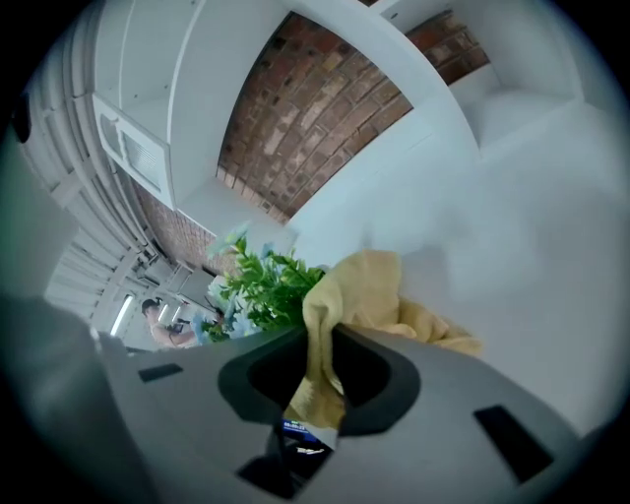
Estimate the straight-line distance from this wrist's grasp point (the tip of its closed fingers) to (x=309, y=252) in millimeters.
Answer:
392

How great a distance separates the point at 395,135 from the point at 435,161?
0.533ft

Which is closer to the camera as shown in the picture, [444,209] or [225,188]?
[444,209]

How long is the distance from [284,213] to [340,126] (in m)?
0.50

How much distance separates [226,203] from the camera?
58.8cm

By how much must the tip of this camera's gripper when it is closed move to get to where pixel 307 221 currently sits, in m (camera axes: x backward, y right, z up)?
(-0.567, -0.050, 0.186)

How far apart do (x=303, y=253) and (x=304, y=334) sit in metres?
0.45

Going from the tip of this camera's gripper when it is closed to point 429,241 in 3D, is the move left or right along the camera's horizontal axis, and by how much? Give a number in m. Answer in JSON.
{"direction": "right", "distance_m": 0.174}

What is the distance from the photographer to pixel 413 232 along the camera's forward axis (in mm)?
224

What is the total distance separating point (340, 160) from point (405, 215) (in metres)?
0.37

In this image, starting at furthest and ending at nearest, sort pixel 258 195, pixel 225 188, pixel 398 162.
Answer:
1. pixel 258 195
2. pixel 225 188
3. pixel 398 162

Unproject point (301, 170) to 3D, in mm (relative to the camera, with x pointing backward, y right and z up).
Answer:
(-561, -75, 328)

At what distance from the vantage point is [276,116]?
0.41 metres

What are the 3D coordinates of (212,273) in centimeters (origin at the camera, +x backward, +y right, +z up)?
(-216.3, -181.5, -37.6)

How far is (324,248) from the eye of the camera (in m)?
0.42

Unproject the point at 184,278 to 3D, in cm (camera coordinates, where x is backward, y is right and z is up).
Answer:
(-227.1, -263.4, -53.1)

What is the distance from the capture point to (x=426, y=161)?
25.5cm

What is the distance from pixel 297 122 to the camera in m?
0.41

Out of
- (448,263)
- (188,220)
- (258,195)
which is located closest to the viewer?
(448,263)

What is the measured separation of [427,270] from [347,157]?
46.9 centimetres

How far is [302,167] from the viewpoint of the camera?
21.70 inches

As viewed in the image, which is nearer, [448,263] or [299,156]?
[448,263]

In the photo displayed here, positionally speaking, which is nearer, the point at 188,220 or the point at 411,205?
the point at 411,205

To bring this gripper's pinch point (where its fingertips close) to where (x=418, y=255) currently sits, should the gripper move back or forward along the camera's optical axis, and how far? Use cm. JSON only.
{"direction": "forward", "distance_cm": 9.5}

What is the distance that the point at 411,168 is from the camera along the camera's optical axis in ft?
0.94

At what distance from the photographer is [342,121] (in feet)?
1.27

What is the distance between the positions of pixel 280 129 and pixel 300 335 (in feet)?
2.05
